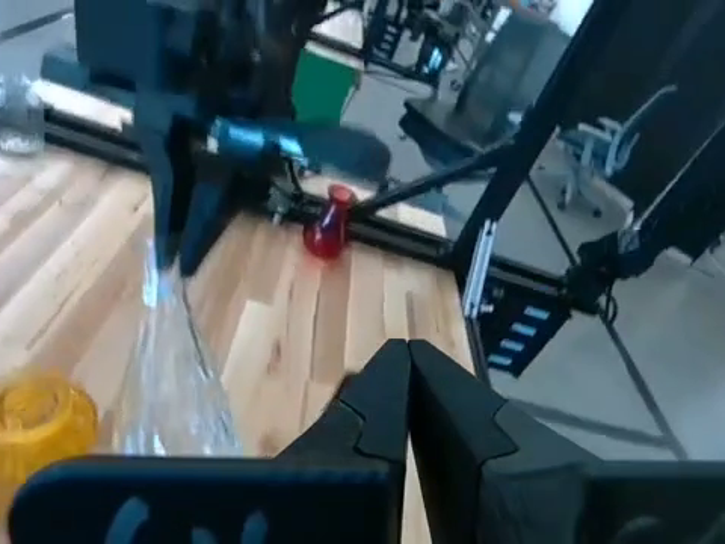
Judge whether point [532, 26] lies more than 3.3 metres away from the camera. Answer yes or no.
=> No
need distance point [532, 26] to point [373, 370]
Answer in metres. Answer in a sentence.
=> The distance is about 2.76 metres.
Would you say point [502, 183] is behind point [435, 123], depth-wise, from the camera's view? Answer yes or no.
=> No
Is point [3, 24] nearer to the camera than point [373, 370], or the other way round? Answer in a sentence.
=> That's point [373, 370].
